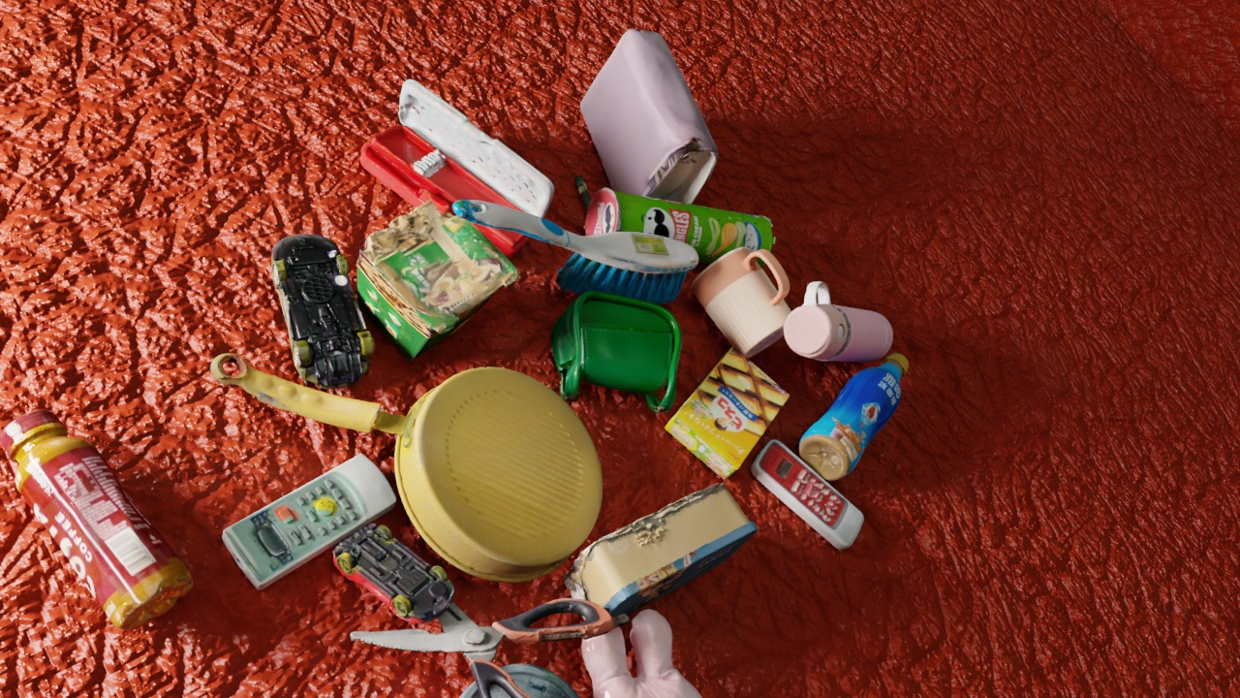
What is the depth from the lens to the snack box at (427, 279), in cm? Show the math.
Opposite edges: (372, 314), (478, 229)
Real size parallel to the image plane ~ 13.0 cm
Size in pixels = sqrt((478 - 372)**2 + (314 - 229)**2) = 136 px
Focal length ~ 890 px
Depth = focal length * real size / size in pixels = 890 * 13.0 / 136 = 85.1 cm
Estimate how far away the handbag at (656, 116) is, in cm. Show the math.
Opposite edges: (618, 41), (691, 203)
Real size parallel to the image plane ~ 21.9 cm
Size in pixels = sqrt((691 - 618)**2 + (203 - 41)**2) = 178 px
Depth = focal length * real size / size in pixels = 890 * 21.9 / 178 = 109.5 cm
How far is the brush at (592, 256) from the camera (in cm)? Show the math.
Opposite edges: (455, 214), (698, 262)
Real size parallel to the image plane ~ 25.7 cm
Size in pixels = sqrt((698 - 455)**2 + (262 - 214)**2) = 248 px
Depth = focal length * real size / size in pixels = 890 * 25.7 / 248 = 92.2 cm
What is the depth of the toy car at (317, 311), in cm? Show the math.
Opposite edges: (303, 234), (342, 387)
Real size parallel to the image plane ~ 14.8 cm
Size in pixels = sqrt((342 - 303)**2 + (387 - 234)**2) = 158 px
Depth = focal length * real size / size in pixels = 890 * 14.8 / 158 = 83.4 cm
